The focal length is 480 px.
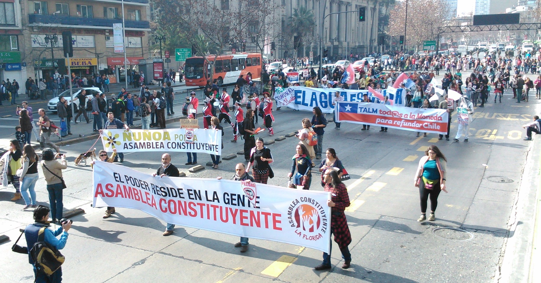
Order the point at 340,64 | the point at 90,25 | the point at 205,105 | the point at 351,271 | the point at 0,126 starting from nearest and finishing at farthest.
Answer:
the point at 351,271 → the point at 205,105 → the point at 0,126 → the point at 90,25 → the point at 340,64

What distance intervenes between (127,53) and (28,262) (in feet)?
156

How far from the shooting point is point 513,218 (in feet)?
30.6

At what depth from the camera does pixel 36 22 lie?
136ft

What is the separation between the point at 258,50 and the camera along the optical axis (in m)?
75.1

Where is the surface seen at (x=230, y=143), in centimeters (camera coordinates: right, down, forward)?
(-146, 9, 1747)

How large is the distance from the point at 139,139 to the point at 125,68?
33.0 metres

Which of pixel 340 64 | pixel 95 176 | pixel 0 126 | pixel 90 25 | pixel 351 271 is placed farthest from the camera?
pixel 340 64

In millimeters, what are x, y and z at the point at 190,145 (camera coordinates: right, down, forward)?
(-2280, 108, 13609)

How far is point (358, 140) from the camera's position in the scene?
1758cm

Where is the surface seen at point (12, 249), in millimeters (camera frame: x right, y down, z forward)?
(-3185, 1336, 5902)

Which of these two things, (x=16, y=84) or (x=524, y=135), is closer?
(x=524, y=135)

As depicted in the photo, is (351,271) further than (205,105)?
No

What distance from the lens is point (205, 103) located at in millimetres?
18062

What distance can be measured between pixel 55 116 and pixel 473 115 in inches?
871

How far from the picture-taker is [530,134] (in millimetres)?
17578

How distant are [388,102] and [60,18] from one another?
36.0m

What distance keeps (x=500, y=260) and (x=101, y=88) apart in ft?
127

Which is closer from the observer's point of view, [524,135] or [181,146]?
[181,146]

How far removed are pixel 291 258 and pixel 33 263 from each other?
3.74 meters

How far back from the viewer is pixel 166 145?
45.2 feet

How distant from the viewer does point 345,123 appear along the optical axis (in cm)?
2162

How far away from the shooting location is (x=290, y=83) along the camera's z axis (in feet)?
115
